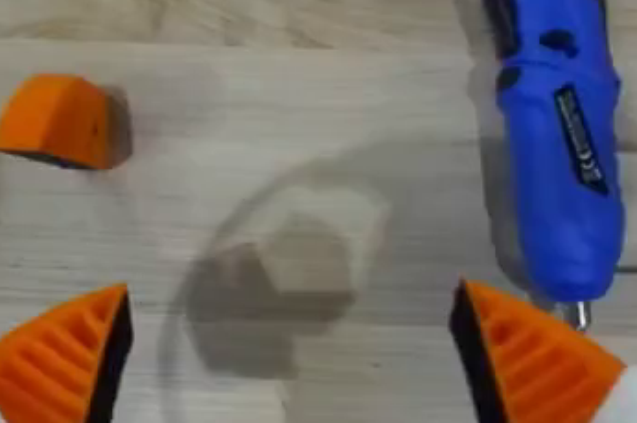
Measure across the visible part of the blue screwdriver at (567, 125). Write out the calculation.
Actual span ≈ 4.7 cm
Edge pixels: (505, 133), (614, 120)
Span in pixels = √((614 - 505)² + (133 - 120)²) = 110 px
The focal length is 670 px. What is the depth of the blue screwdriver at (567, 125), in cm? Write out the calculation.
Distance = focal length × actual span / span in pixels = 670 × 4.7 / 110 = 28.6 cm
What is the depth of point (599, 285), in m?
0.30
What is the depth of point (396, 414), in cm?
34.9
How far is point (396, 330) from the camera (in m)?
0.35
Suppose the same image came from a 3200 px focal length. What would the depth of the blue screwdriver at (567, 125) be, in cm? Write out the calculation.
Distance = focal length × actual span / span in pixels = 3200 × 4.7 / 110 = 136.7 cm
